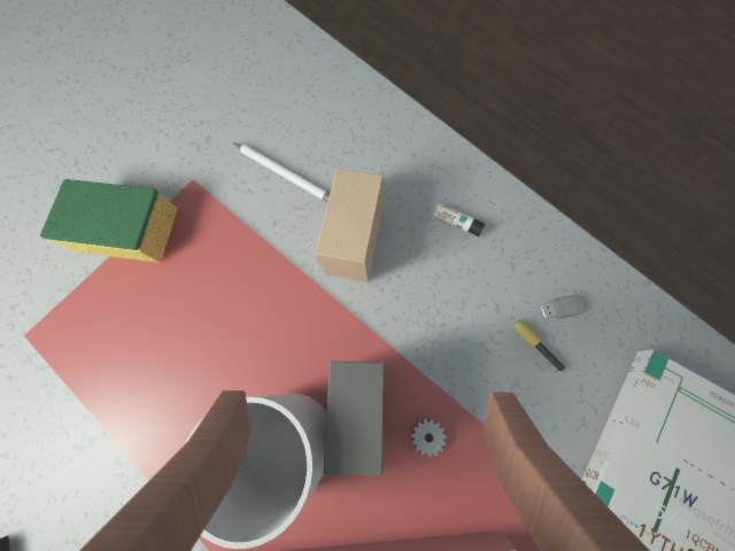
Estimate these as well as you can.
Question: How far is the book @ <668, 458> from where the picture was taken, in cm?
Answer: around 28.0 centimetres

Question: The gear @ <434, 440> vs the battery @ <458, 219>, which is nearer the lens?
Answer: the gear

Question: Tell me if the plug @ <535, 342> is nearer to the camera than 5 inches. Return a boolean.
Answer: false

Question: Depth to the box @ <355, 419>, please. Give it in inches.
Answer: around 9.0 inches

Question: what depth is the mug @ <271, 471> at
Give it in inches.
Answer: around 11.9 inches

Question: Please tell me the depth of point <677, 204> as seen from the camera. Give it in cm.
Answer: around 129.2 centimetres

